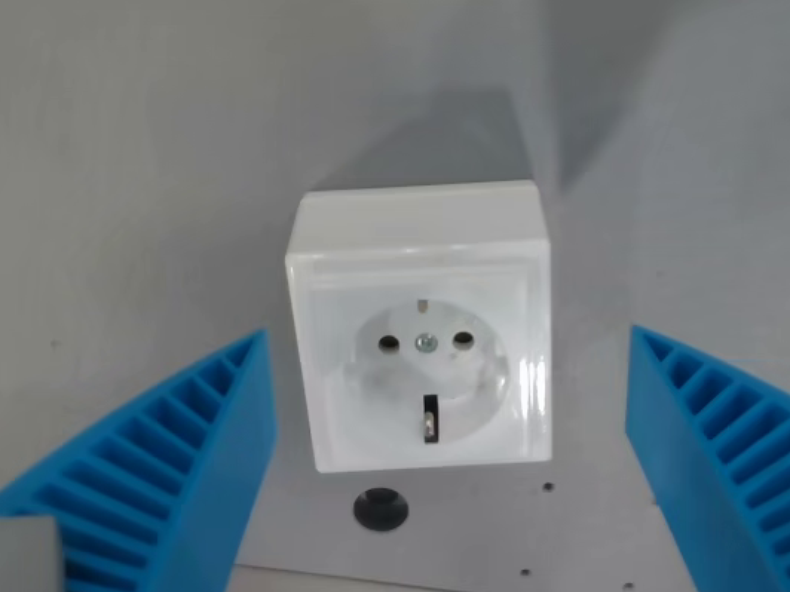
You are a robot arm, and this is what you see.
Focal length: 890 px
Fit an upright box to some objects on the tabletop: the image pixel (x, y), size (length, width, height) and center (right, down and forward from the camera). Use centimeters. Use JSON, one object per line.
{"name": "white power socket", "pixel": [422, 313], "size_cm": [6.1, 6.0, 4.9], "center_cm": [0.8, 0.6, 23.5]}

